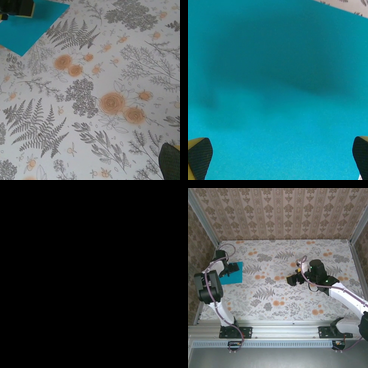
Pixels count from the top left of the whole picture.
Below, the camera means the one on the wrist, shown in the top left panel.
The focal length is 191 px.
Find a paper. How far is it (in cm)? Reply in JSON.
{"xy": [28, 27], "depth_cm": 53.1}
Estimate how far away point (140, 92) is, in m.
0.314
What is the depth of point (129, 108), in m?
0.307
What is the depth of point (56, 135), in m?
0.326
